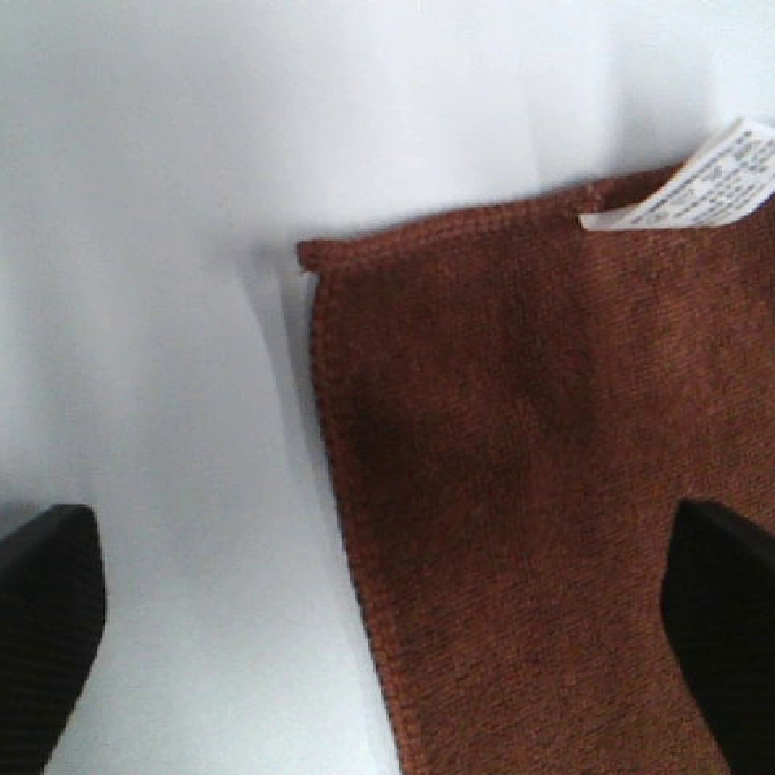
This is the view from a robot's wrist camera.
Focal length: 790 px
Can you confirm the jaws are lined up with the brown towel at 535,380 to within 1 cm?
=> No
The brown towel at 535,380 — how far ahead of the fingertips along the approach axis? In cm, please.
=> 4.7 cm
